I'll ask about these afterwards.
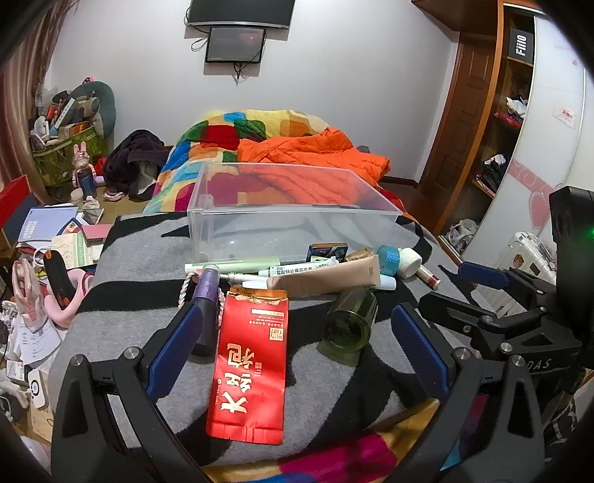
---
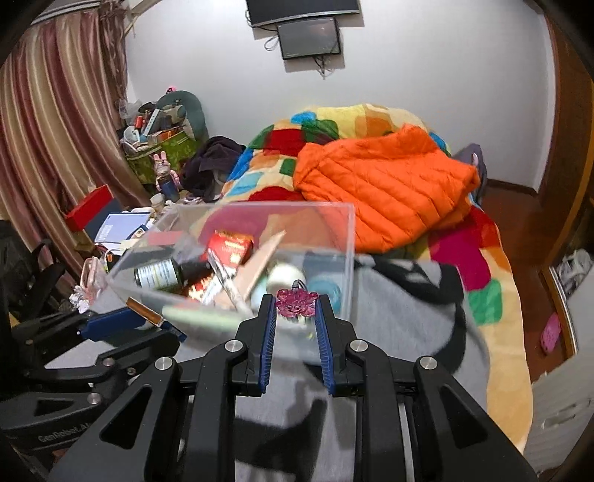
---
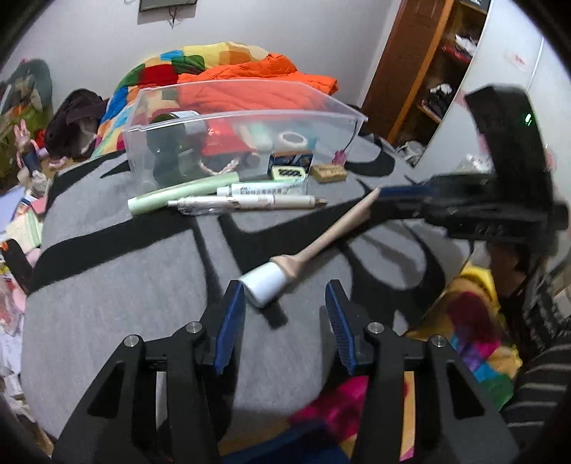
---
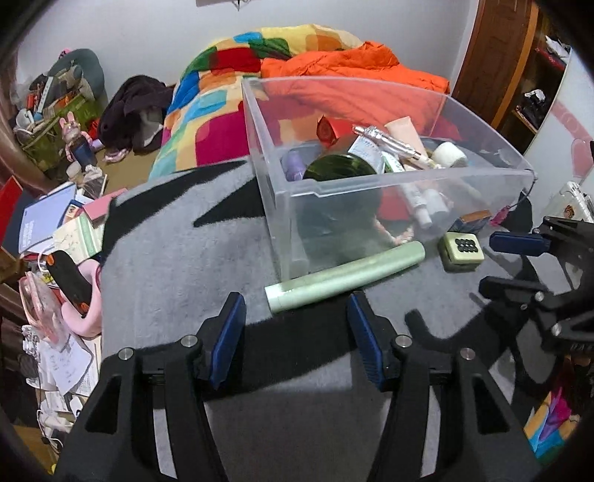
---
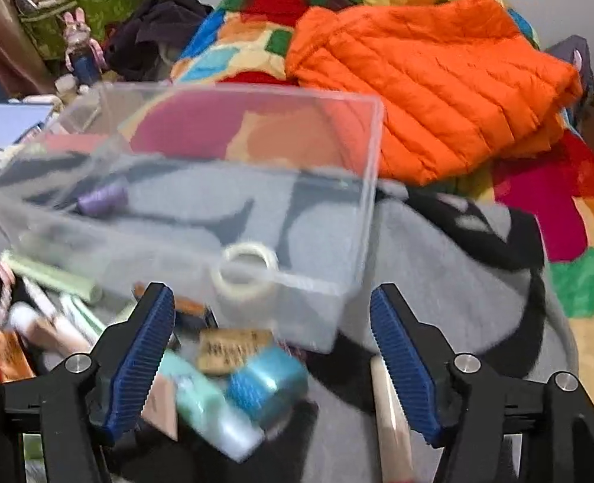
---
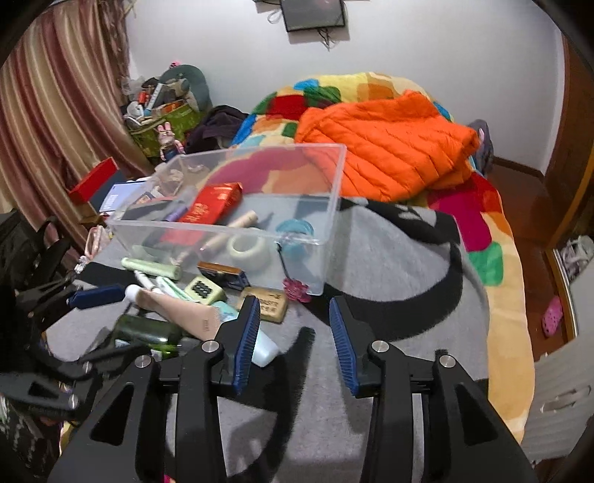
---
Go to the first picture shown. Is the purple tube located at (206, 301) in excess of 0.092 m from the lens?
Yes.
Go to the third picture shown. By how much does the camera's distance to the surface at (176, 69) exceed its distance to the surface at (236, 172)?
I'd say 0.376 m.
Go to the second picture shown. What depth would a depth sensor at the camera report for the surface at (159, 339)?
I'd say 0.109 m.
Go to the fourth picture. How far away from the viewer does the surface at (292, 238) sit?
0.098 m.
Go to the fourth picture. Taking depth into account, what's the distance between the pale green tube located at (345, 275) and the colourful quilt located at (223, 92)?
About 0.568 m, straight-line.
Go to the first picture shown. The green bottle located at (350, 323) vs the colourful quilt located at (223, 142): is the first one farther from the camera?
No.
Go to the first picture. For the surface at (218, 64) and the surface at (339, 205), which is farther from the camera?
The surface at (218, 64) is further away.
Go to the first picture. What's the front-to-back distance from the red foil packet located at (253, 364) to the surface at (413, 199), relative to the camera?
2.044 m farther.
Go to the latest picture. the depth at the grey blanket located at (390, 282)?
Estimated at 0.194 m.
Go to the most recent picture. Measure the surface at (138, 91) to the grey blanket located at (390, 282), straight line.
About 2.344 m, straight-line.
